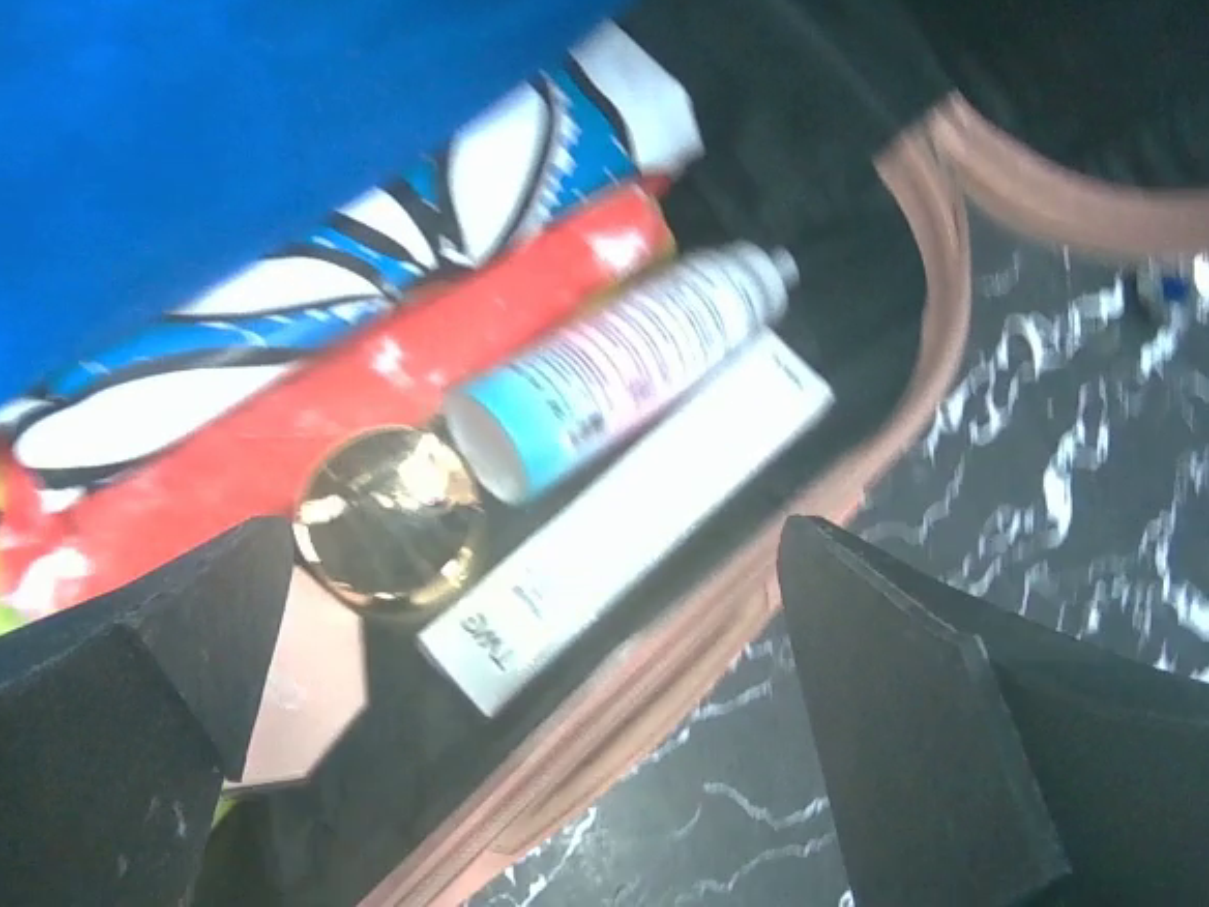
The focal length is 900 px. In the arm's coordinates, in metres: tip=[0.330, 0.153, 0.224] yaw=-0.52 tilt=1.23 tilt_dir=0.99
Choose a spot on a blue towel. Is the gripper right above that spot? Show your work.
Blue towel: pixel (15, 114)
Where the gripper would land: (447, 630)
Error right in the image ≈ -0.136 m
Error up in the image ≈ 0.140 m
Image right, in the arm's axes = (cos(yaw), sin(yaw)) = (cos(-0.52), sin(-0.52)) = (0.868, -0.497)
Image up, in the arm's axes = (-sin(yaw), cos(yaw)) = (0.497, 0.868)
Move = error right × image right + error up × image up = -0.136 × (0.868, -0.497) + 0.140 × (0.497, 0.868) = (-0.048, 0.189) m
Goal = tip + move = (0.330, 0.153) + (-0.048, 0.189) = (0.282, 0.342) m
Distance to move = √((-0.048)² + 0.189²) = 0.195 m
Lined up (within 0.02 m)? 0.195 ≥ 0.02, so no
